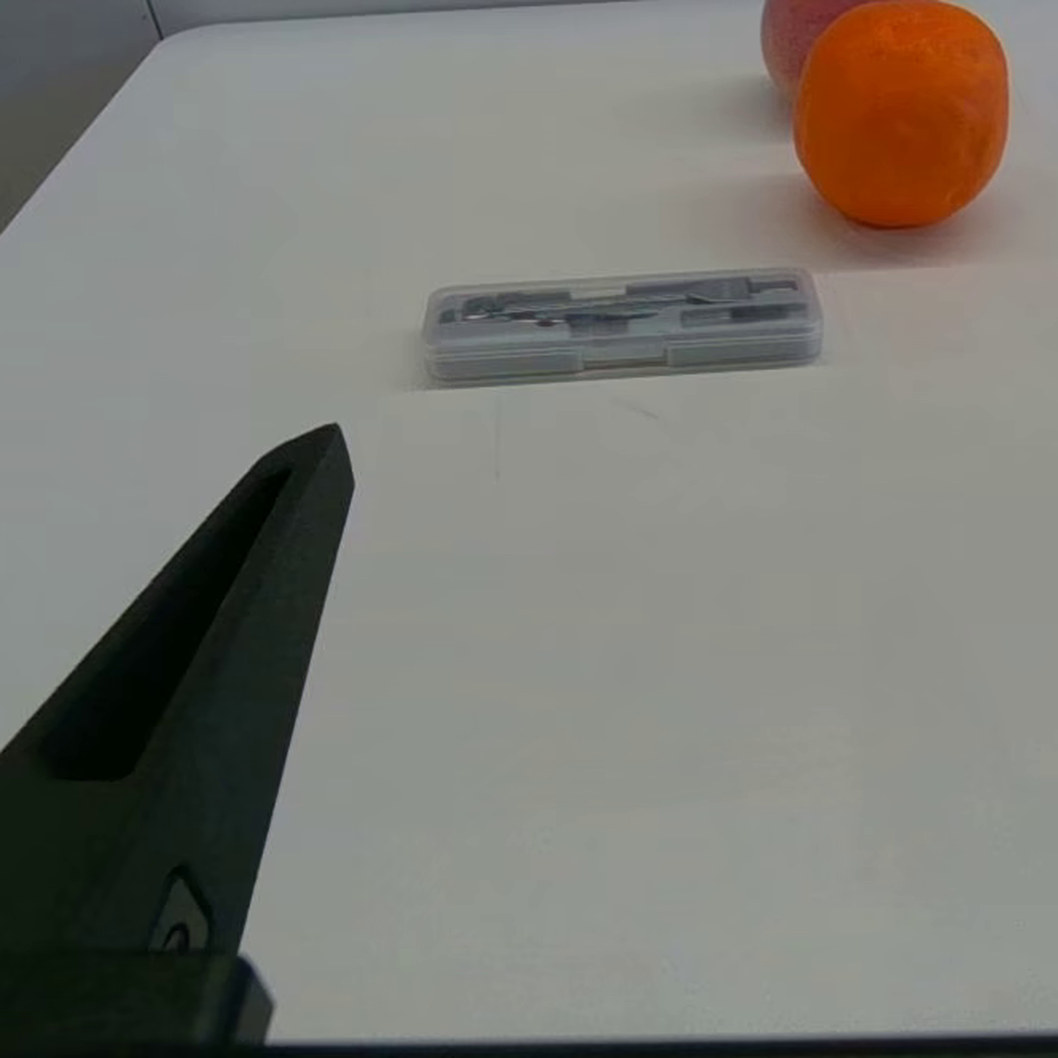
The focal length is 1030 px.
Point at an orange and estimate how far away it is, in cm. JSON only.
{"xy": [904, 115], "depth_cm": 34.3}
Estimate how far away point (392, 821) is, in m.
0.218
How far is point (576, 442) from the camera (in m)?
0.304
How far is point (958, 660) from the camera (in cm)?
24.2
